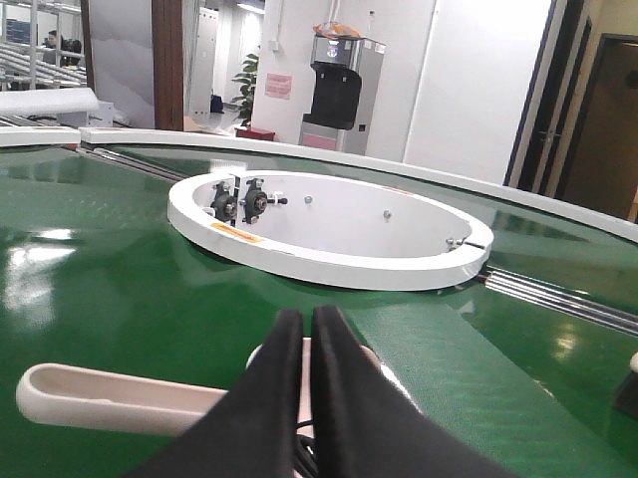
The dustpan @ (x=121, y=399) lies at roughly 0.27 m from the camera.
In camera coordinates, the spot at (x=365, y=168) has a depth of 1.72 m.
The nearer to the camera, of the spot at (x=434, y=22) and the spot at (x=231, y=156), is the spot at (x=231, y=156).
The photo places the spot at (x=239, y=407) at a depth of 0.08 m.
